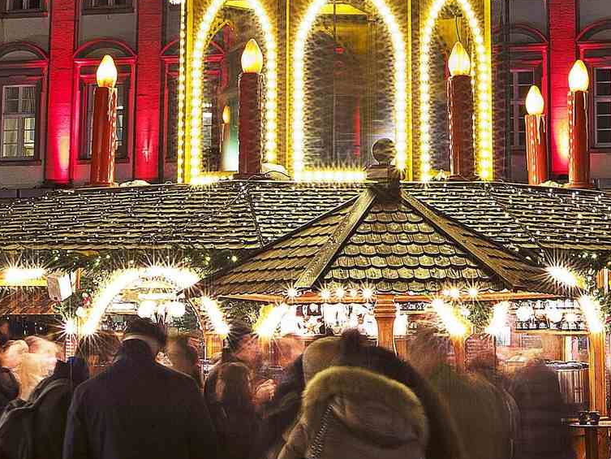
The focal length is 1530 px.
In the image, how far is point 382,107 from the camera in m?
12.5

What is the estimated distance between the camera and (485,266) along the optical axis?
8450mm

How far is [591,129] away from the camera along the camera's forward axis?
3320cm

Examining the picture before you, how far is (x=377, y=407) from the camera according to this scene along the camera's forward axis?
20.3 ft

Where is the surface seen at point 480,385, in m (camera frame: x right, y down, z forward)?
(0.94, 0.83, 8.19)

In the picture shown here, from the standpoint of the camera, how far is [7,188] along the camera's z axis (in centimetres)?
3539

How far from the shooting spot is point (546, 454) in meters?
10.4

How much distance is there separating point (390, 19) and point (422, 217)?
343cm

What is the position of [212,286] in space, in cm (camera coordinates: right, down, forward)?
(-54, 33, 890)

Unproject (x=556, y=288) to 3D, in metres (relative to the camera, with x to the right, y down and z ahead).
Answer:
(1.47, 0.35, 8.96)

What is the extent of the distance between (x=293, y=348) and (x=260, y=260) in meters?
4.57

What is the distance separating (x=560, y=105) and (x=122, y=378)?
26.6m

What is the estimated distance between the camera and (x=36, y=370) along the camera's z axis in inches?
475

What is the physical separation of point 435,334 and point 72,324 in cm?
378

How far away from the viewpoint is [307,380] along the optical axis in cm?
706

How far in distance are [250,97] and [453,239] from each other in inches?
146

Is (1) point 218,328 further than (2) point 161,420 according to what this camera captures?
Yes

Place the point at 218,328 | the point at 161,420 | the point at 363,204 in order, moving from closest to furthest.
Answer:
the point at 161,420 < the point at 363,204 < the point at 218,328

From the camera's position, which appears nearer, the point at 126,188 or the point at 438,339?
the point at 438,339

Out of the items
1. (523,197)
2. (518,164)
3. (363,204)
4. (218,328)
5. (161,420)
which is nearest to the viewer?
(161,420)

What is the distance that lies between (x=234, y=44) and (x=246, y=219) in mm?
4157

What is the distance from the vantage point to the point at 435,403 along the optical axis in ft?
21.5

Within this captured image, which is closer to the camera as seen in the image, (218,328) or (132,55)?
(218,328)
